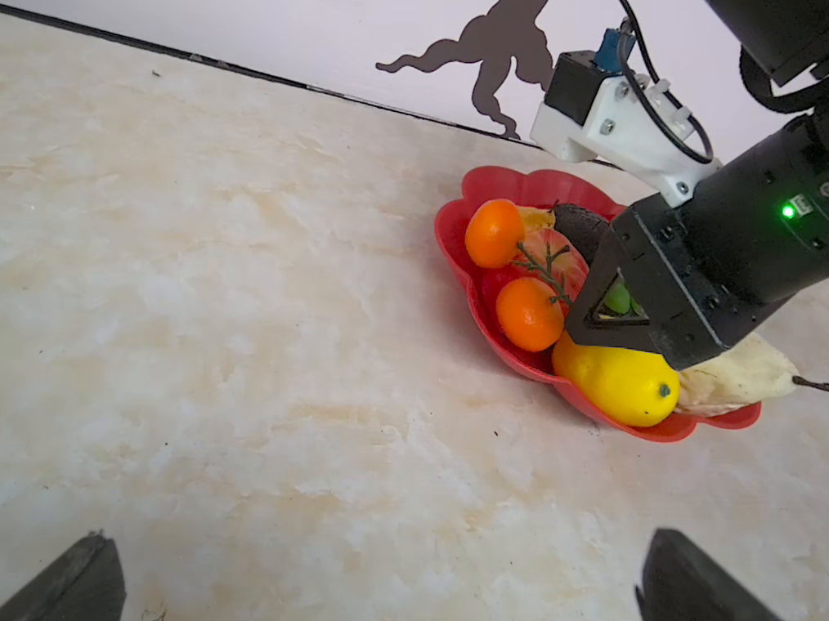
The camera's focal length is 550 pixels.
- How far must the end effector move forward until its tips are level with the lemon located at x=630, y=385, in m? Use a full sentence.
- In the pointing direction, the distance still to close between the jaws and the lemon located at x=630, y=385 is 0.191 m.
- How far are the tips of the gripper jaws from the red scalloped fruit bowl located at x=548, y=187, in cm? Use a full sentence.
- The distance from the fingertips to the red scalloped fruit bowl located at x=548, y=187 is 43.6 cm.
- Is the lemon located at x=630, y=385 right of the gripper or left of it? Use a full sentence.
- In the photo, the lemon located at x=630, y=385 is found to the right of the gripper.
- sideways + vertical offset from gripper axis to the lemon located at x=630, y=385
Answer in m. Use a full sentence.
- To center the lemon located at x=630, y=385 on the tool axis, the gripper moves 0.150 m right and 0.117 m down.
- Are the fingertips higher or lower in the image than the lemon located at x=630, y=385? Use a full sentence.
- In the image, the fingertips appear lower than the lemon located at x=630, y=385.
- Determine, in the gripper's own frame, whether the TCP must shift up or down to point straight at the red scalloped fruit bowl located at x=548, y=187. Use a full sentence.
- For pointing at the red scalloped fruit bowl located at x=548, y=187, the required vertical shift in gripper coordinates is down.
